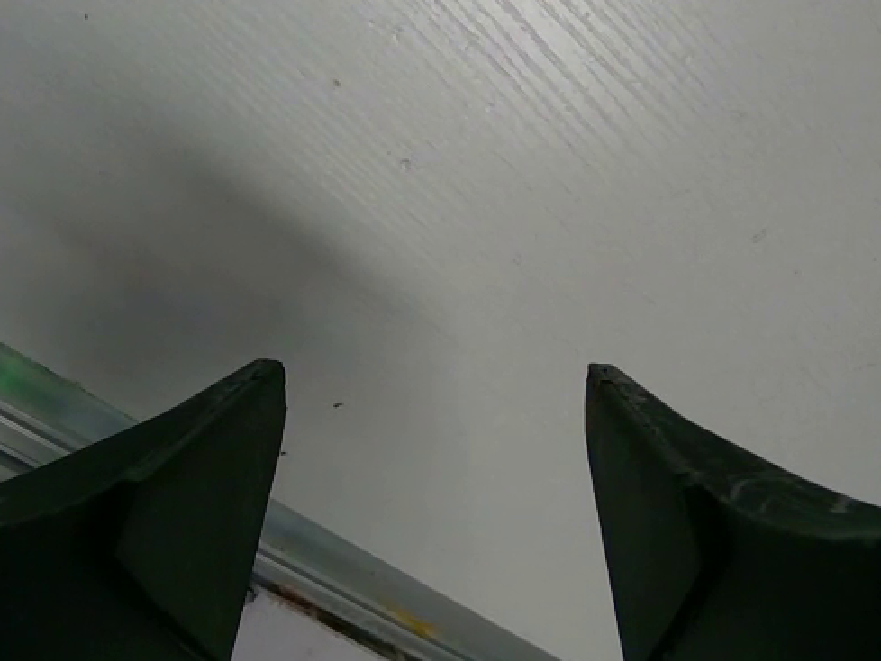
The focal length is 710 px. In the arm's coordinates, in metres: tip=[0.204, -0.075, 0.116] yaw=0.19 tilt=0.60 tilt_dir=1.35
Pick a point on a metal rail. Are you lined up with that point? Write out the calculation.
Metal rail: at (74, 418)
Going straight down, the gripper lands at: (365, 247)
Gap right in the image ≈ -0.106 m
Gap up in the image ≈ -0.057 m
Image right, in the arm's axes = (cos(yaw), sin(yaw)) = (cos(0.19), sin(0.19)) = (0.982, 0.189)
Image up, in the arm's axes = (-sin(yaw), cos(yaw)) = (-0.189, 0.982)
Move = gap right × image right + gap up × image up = -0.106 × (0.982, 0.189) + (-0.057) × (-0.189, 0.982) = (-0.093, -0.076) m
Goal = tip + move = (0.204, -0.075) + (-0.093, -0.076) = (0.111, -0.151) m
Length of the move = √((-0.093)² + (-0.076)²) = 0.120 m
Lined up (within 0.02 m)? 0.120 ≥ 0.02, so no
